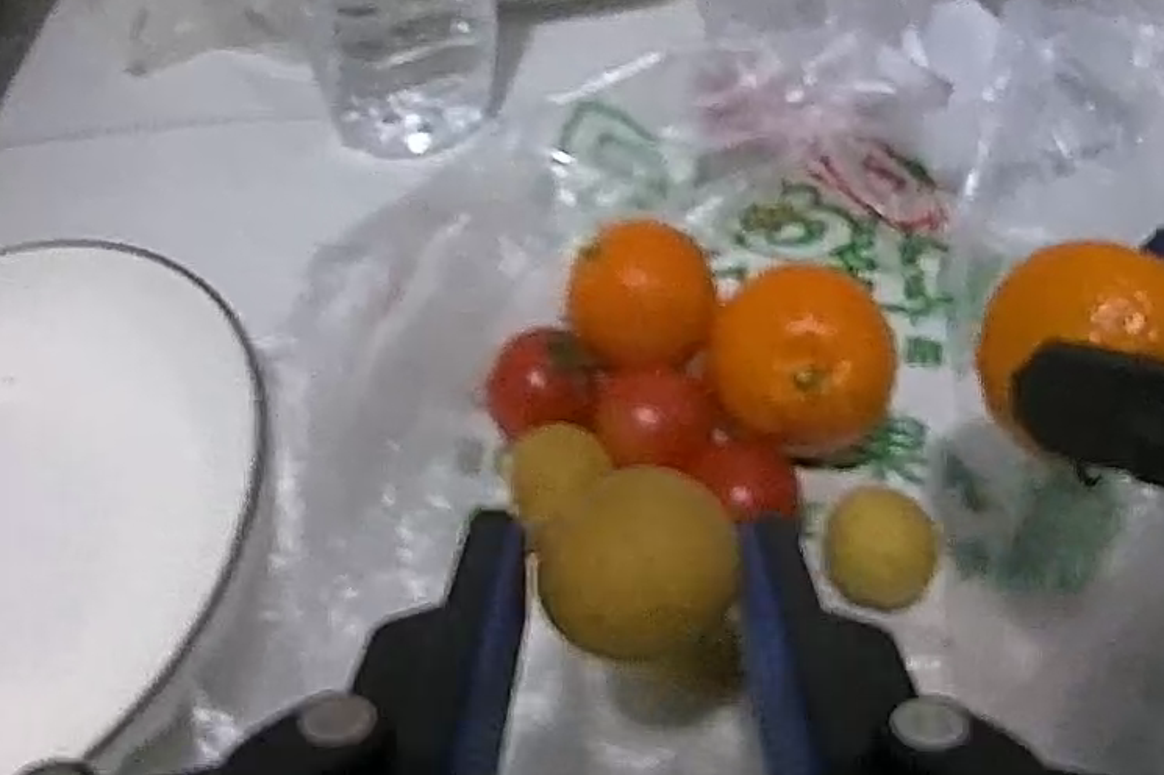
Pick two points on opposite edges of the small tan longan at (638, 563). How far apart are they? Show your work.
Real span ≈ 2.5 cm
Endpoints: (638, 469), (638, 669)
Span in the image = 669 − 469 = 200 px
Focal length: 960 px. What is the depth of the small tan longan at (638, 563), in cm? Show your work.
Distance = focal length × real span ÷ span in the image = 960 × 2.5 ÷ 200 = 12.0 cm
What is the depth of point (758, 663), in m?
0.097
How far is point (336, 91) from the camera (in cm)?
31.6
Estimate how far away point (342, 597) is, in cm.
17.3
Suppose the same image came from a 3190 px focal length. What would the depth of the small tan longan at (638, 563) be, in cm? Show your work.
Distance = focal length × real span ÷ span in the image = 3190 × 2.5 ÷ 200 = 39.9 cm
